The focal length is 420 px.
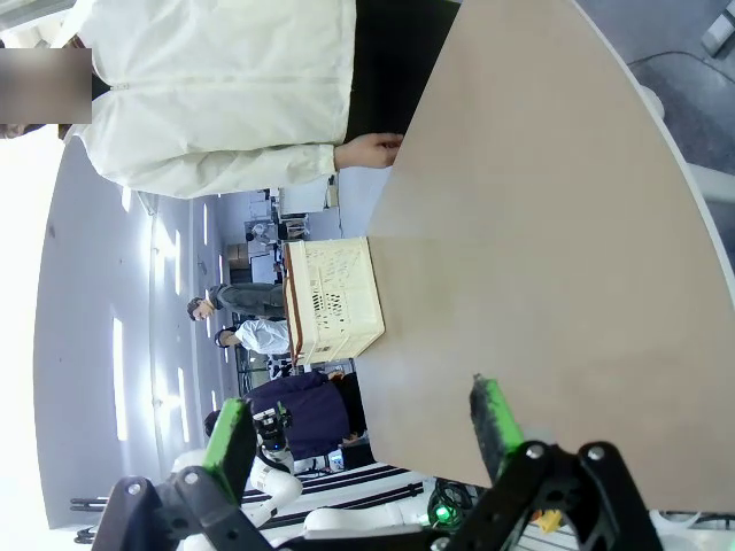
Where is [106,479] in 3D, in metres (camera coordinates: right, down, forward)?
(-1.819, 1.363, 2.243)

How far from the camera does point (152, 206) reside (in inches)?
165.71

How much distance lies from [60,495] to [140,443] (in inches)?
58.97

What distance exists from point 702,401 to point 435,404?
1.713ft

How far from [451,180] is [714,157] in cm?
85.1

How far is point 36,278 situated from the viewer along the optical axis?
6.091ft

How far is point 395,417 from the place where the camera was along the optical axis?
95.6 cm

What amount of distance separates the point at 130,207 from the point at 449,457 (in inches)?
158.12

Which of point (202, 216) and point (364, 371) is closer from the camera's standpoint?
point (364, 371)

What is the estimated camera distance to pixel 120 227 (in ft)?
10.82

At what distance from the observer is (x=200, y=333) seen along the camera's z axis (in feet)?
18.37

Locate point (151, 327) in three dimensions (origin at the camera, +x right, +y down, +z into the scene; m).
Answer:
(-2.281, 0.467, 3.936)

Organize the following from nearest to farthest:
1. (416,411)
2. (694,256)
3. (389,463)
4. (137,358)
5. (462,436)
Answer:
(694,256)
(462,436)
(416,411)
(389,463)
(137,358)

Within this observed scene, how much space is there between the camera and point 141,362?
3.52 meters

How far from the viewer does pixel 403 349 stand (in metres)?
0.85

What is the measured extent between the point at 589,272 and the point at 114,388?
3.37 metres

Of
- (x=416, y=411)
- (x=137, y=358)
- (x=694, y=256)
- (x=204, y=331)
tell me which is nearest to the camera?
(x=694, y=256)

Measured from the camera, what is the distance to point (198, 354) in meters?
5.33

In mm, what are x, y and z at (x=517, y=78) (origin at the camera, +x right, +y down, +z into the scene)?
(160, -218, 384)

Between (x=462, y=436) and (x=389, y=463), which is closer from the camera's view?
(x=462, y=436)

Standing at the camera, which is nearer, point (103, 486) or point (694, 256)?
point (694, 256)

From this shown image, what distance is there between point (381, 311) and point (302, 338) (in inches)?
7.74

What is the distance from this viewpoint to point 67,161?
7.454 feet
